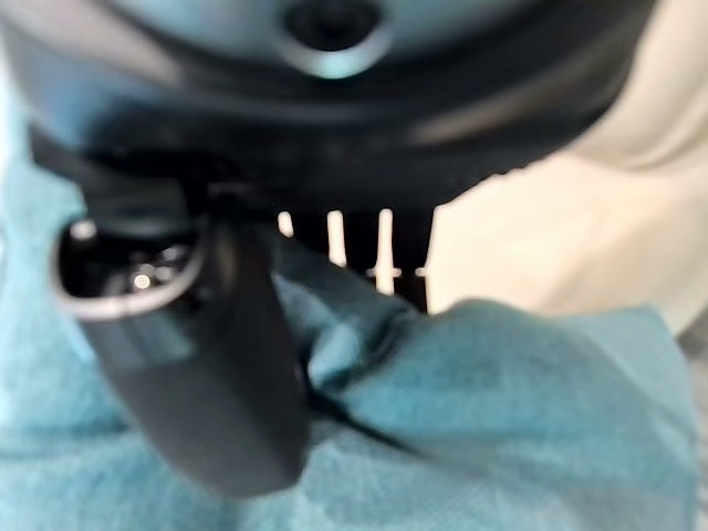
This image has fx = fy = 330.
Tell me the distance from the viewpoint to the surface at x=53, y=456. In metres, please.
It's about 0.092 metres away.
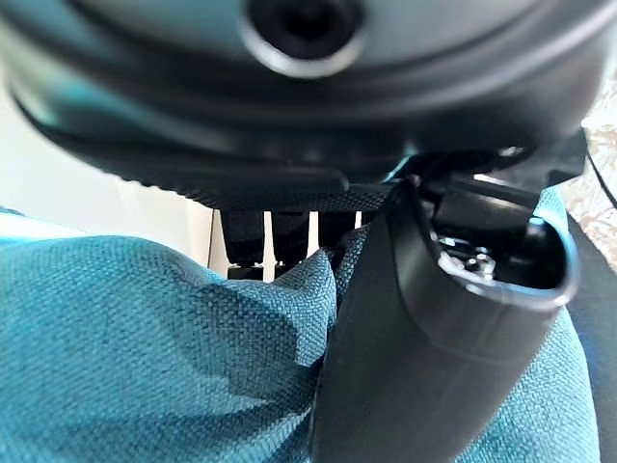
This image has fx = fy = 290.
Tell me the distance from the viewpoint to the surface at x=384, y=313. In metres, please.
It's about 0.083 metres away.
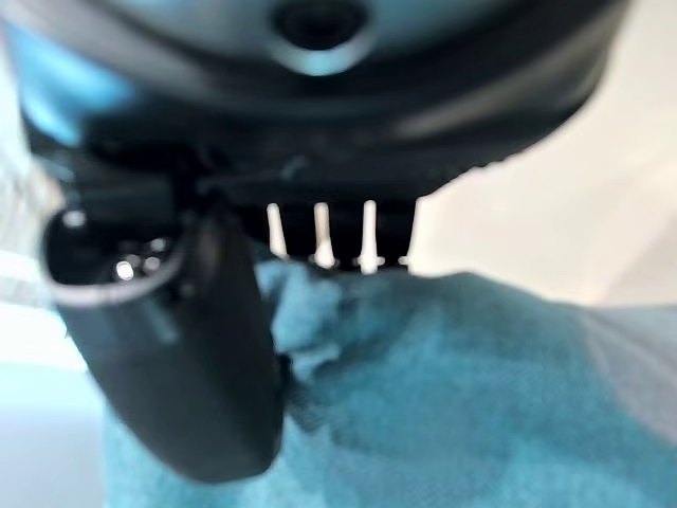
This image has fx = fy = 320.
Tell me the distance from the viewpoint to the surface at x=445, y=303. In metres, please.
It's about 0.118 metres away.
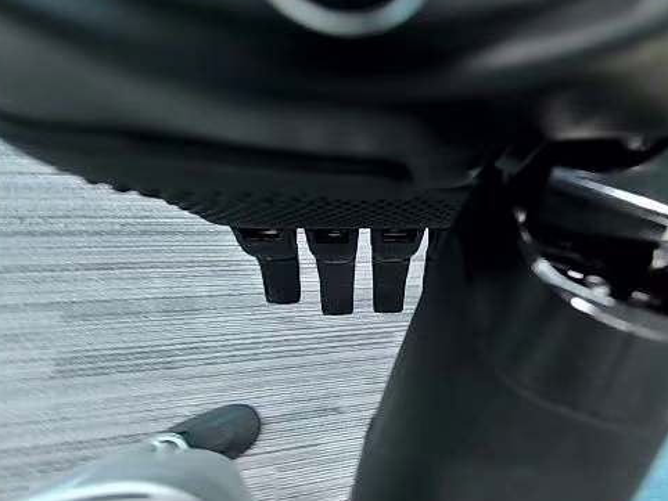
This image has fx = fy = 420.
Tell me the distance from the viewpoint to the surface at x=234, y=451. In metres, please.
It's about 0.528 metres away.
